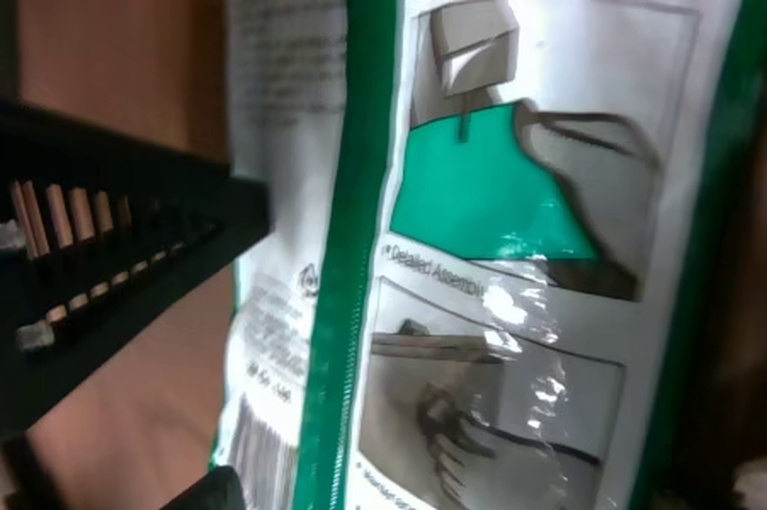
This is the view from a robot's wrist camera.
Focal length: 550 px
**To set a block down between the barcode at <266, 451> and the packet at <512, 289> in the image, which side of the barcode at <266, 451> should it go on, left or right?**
Right.

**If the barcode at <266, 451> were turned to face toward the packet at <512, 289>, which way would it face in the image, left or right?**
Right.

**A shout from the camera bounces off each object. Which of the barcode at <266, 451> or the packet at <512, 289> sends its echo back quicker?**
The packet.

